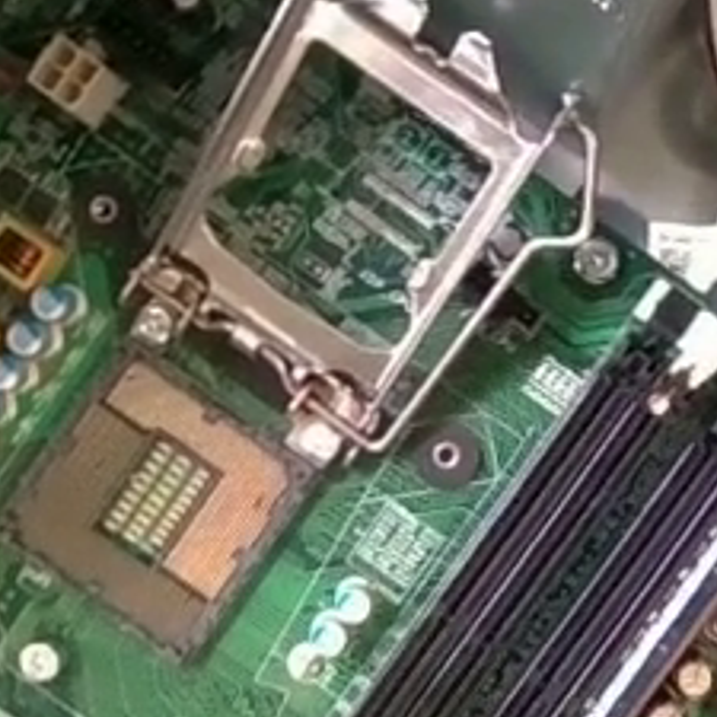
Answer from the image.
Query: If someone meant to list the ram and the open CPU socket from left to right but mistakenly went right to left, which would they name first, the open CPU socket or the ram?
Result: the ram
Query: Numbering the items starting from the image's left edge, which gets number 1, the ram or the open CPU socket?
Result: the open CPU socket
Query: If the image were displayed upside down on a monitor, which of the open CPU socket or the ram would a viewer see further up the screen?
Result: the ram
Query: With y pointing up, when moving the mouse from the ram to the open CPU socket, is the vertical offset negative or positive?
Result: positive
